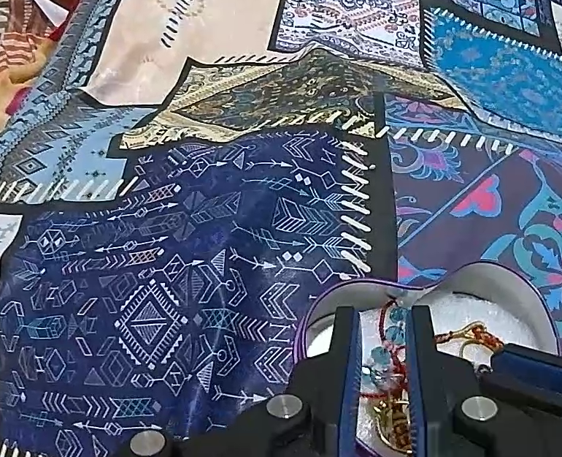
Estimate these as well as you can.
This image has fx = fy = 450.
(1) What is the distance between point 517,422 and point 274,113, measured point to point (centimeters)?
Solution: Just about 23.6 cm.
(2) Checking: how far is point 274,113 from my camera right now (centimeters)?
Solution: Estimated at 27.3 cm.
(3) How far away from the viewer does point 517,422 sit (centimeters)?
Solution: 6.7 cm or so.
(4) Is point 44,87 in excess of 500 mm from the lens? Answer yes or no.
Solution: No
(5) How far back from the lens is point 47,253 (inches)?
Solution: I'd estimate 8.6 in.
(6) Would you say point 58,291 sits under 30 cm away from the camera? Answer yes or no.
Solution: Yes
